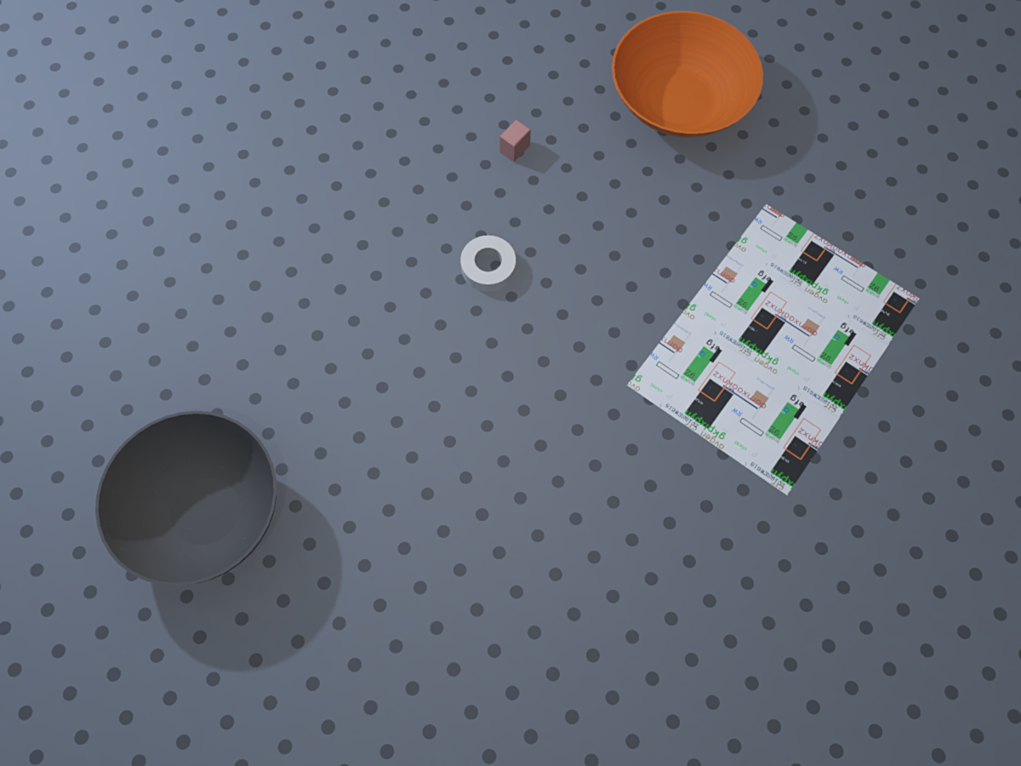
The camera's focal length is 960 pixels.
**Estimate the distance that separates the bowl seen at [185, 498] and the block seen at [515, 140].**
Looks like 0.559 m.

**farther from camera: the block seen at [515, 140] than the spot at pixel [902, 656]? Write 1 for yes and 0 for no.**
1

**what is distance between the spot at pixel [469, 575] and the spot at pixel [159, 368]**
Roughly 0.422 m.

**At what distance from the camera does the bowl seen at [185, 498] appear?**
Close to 1.027 m.

**What is the depth value of the spot at pixel [831, 261]?**
It's about 1.142 m away.

**distance from the spot at pixel [831, 261] to the spot at pixel [698, 312]?**
Estimated: 0.176 m.

**From this vantage point, how far off is the spot at pixel [698, 312]?**
Depth: 1.116 m.

